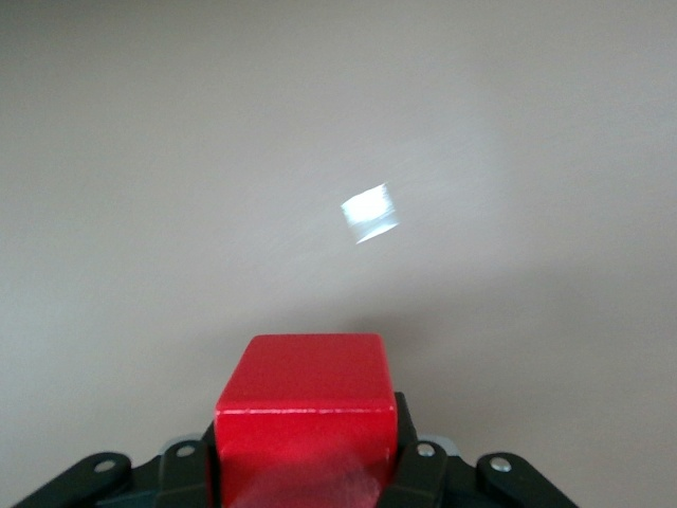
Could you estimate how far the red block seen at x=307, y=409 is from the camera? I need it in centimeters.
10.8cm.
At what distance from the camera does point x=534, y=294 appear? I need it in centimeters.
27.6cm.
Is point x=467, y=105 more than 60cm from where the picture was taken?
No.
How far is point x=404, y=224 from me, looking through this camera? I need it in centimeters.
28.0cm.
